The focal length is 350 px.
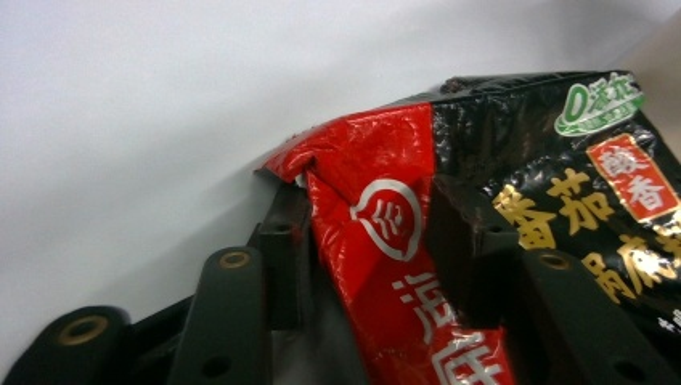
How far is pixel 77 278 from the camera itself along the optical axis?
0.296 ft

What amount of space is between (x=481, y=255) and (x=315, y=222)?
1.40 inches

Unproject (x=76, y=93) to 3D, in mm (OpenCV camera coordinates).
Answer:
(-84, -31, 110)

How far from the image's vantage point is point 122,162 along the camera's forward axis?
0.343 ft

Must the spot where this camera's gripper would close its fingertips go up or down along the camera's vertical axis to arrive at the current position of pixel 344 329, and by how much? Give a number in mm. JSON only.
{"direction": "down", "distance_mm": 33}

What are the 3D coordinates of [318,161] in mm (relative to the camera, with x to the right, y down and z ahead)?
(-4, -7, 78)

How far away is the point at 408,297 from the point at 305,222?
0.03m

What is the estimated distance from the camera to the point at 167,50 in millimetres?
124

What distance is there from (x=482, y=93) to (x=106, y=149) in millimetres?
112

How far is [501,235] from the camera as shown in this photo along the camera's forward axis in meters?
0.07

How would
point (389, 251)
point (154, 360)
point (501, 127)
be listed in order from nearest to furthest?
point (154, 360) < point (389, 251) < point (501, 127)

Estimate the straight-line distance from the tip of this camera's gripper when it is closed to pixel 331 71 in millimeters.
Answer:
61

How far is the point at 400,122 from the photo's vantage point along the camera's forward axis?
3.32 inches

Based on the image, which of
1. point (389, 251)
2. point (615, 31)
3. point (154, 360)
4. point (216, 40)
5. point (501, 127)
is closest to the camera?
point (154, 360)

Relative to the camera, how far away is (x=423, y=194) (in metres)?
0.09

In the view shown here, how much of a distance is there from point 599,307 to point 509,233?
0.02m

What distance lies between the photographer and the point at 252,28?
0.450ft

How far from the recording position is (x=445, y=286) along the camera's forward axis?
7.7 centimetres

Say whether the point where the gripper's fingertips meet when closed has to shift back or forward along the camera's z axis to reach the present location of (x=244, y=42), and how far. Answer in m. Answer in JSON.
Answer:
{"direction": "forward", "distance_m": 0.021}

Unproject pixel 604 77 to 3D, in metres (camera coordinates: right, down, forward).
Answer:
(0.098, -0.042, 0.127)

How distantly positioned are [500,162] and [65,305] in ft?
0.42

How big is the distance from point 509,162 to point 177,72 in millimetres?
118

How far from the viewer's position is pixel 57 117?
10.6cm

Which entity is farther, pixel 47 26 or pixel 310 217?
pixel 47 26

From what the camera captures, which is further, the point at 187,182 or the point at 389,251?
the point at 187,182

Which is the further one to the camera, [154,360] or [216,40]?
[216,40]

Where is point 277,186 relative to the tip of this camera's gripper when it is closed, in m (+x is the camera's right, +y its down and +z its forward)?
(-0.031, -0.008, 0.001)
